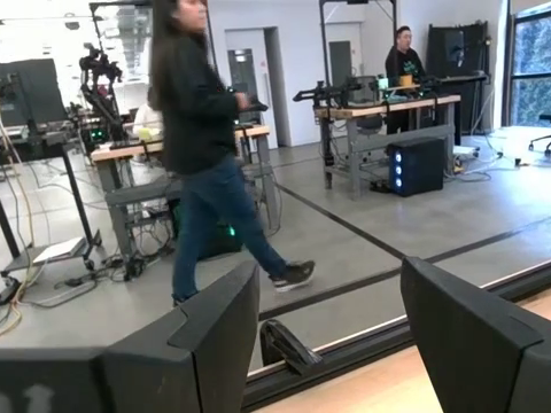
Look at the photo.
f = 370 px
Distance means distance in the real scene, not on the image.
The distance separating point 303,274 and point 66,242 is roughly 193.6 centimeters.
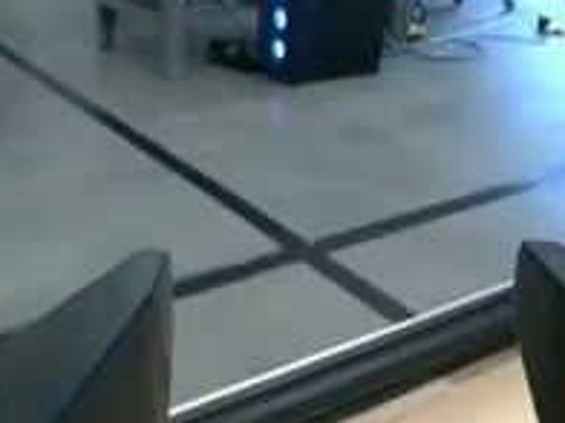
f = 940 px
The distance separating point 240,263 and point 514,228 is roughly 78.2 centimeters.
